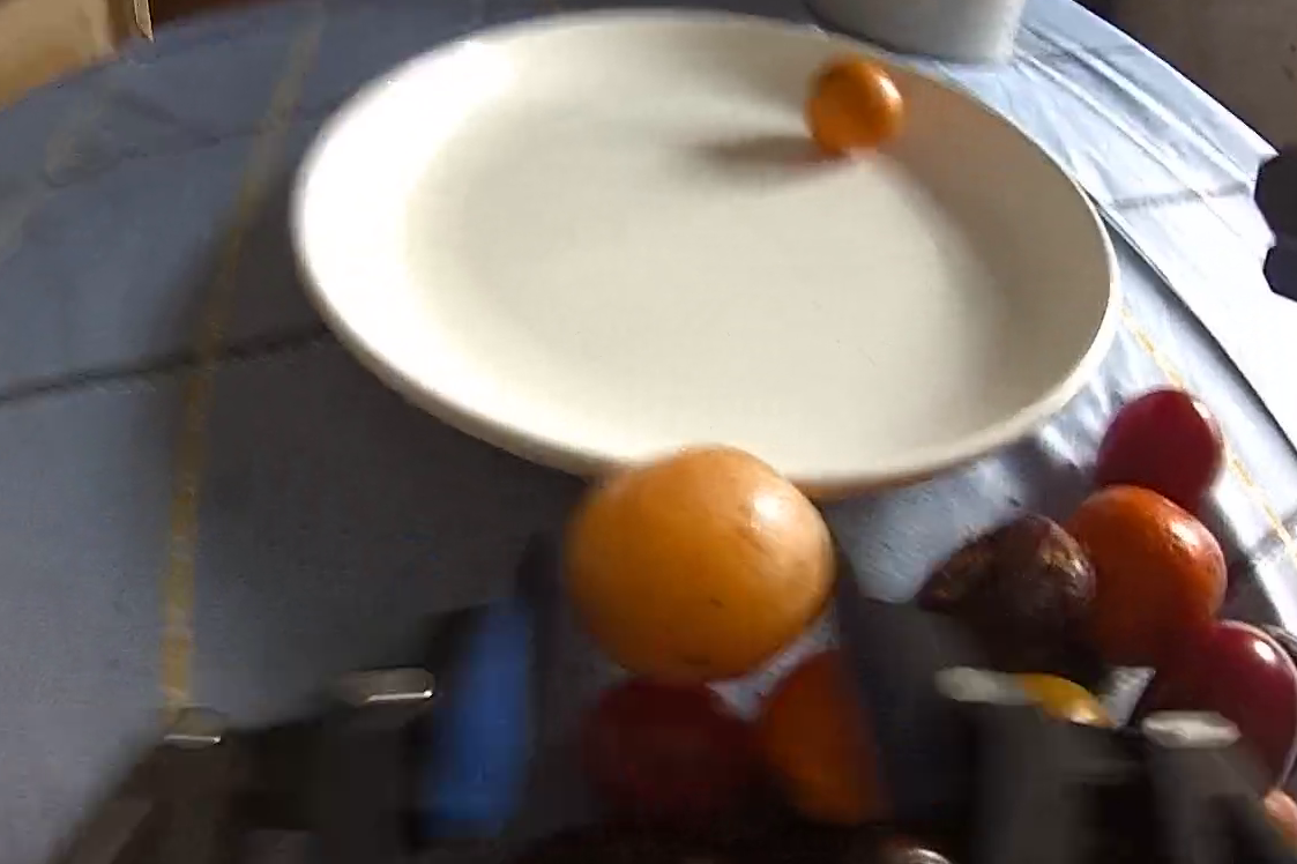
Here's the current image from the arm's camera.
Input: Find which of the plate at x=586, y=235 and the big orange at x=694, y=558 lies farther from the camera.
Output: plate
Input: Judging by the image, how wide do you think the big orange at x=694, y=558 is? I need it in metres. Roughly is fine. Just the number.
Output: 0.04
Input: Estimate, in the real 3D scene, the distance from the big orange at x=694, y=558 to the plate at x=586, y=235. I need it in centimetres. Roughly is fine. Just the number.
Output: 15
